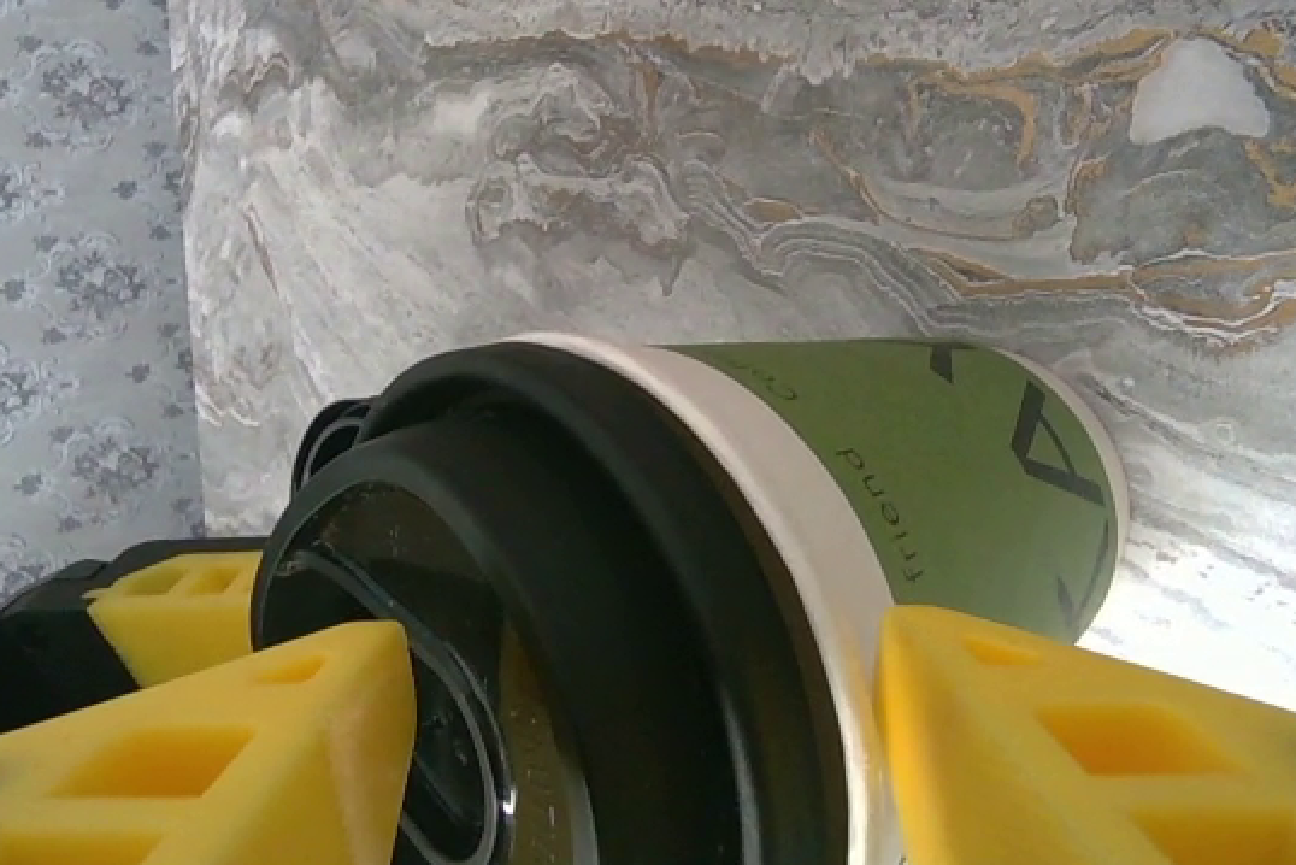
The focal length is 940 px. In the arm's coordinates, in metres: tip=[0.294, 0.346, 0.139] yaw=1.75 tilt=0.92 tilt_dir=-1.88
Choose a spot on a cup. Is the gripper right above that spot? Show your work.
Cup: pixel (919, 468)
Where the gripper would land: (642, 656)
Gap right in the picture ≈ 0.001 m
Gap up in the picture ≈ 0.011 m
Picture right, in the arm's axes = (cos(yaw), sin(yaw)) = (cos(1.75), sin(1.75)) = (-0.178, 0.984)
Picture up, in the arm's axes = (-sin(yaw), cos(yaw)) = (-0.984, -0.178)
Move = gap right × picture right + gap up × picture up = 0.001 × (-0.178, 0.984) + 0.011 × (-0.984, -0.178) = (-0.011, -0.001) m
Target = tip + move = (0.294, 0.346) + (-0.011, -0.001) = (0.283, 0.345) m
Length of the move = √((-0.011)² + (-0.001)²) = 0.011 m
Lined up (within 0.02 m)? 0.011 < 0.02, so yes
